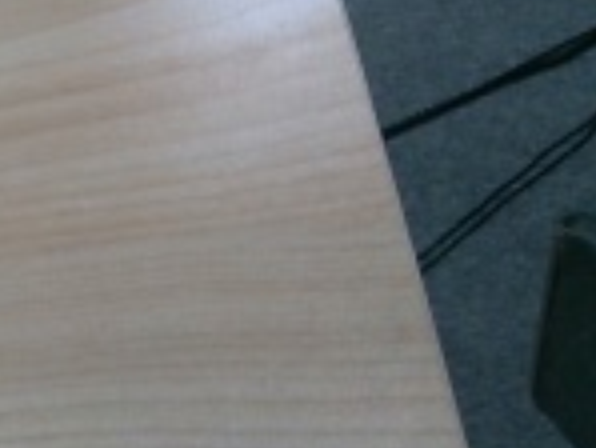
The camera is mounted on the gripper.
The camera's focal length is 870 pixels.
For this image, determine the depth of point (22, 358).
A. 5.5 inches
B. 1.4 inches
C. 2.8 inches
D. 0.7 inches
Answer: A. 5.5 inches
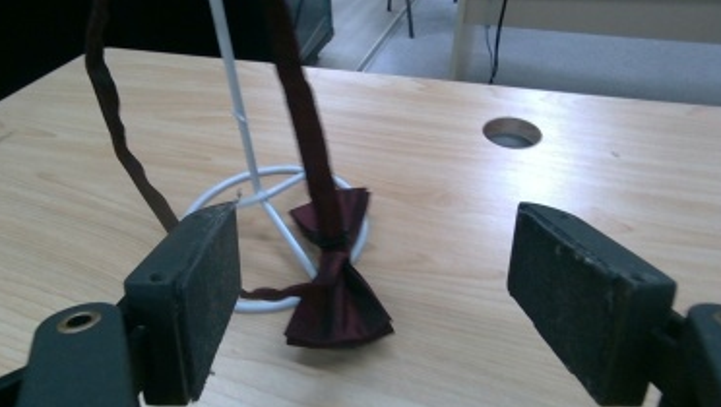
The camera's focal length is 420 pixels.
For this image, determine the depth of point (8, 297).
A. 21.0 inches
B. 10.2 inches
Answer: B. 10.2 inches
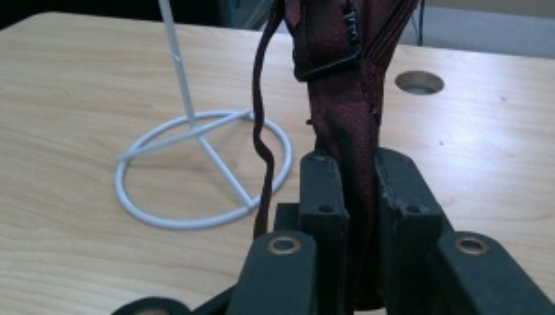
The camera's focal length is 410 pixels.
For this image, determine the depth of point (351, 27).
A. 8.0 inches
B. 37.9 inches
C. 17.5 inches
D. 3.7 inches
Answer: D. 3.7 inches
